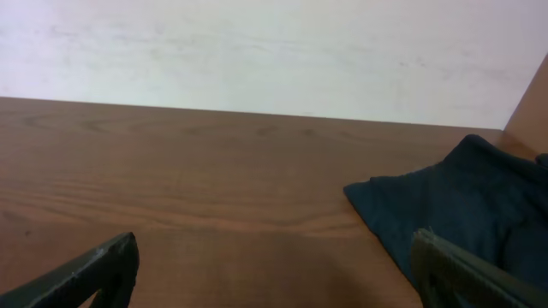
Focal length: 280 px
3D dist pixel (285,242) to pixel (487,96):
58.7 cm
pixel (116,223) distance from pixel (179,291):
12.1 cm
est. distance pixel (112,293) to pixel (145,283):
20.3 cm
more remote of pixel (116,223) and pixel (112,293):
Pixel (116,223)
